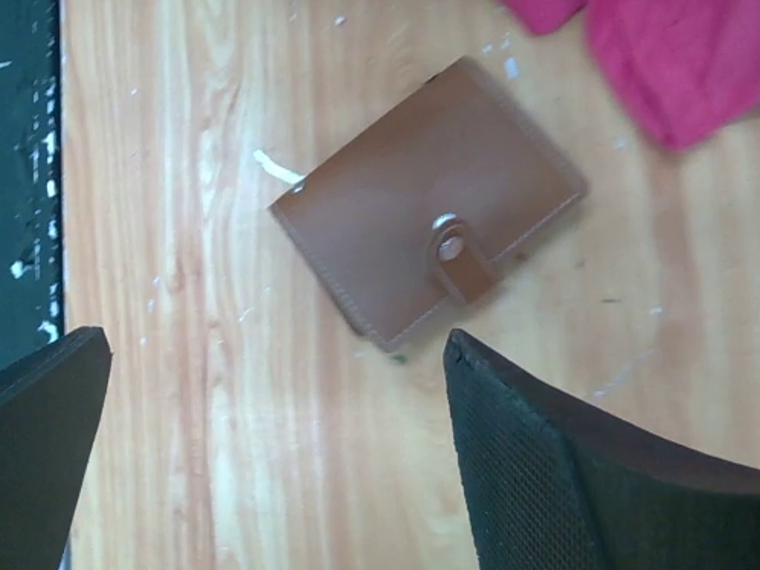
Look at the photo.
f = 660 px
Along the gripper's pointing direction, how far is the fingertip plane from the small brown leather card holder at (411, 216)? [inches]

around 4.1 inches

How far to the left or right of where the gripper is pointing is the small brown leather card holder? [inches]

right 2.1 inches

